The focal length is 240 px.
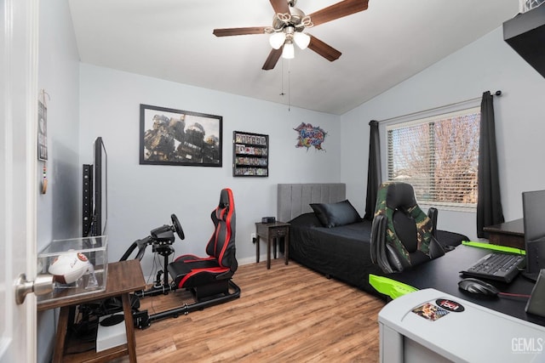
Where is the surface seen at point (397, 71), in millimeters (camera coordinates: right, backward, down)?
(1723, -3332, -1517)

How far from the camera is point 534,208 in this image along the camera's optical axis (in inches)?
39.6

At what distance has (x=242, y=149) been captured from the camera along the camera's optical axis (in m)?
3.49

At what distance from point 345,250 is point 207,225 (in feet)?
5.82

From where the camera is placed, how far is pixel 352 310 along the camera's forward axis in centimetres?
229

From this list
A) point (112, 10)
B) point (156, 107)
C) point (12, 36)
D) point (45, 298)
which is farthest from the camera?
point (156, 107)

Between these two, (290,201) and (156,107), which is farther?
(290,201)

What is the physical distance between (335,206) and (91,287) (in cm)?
308

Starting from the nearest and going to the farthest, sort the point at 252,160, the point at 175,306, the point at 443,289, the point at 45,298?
the point at 443,289 < the point at 45,298 < the point at 175,306 < the point at 252,160

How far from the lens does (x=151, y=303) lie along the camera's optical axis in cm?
243

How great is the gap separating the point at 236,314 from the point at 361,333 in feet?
3.58

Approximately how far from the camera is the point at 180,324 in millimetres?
2086

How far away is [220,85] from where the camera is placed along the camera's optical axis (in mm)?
3188

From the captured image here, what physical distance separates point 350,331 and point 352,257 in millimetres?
871

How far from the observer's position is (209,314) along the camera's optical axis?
2238 mm

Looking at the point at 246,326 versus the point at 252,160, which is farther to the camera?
the point at 252,160

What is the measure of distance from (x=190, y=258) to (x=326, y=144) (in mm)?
3014

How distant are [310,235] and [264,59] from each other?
2314 millimetres

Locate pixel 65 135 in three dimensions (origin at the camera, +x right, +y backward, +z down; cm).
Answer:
(-171, -199, -38)

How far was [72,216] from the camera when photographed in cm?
221

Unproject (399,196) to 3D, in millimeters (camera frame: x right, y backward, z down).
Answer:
(827, -1566, 100)

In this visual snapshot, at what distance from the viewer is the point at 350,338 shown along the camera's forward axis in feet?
6.19
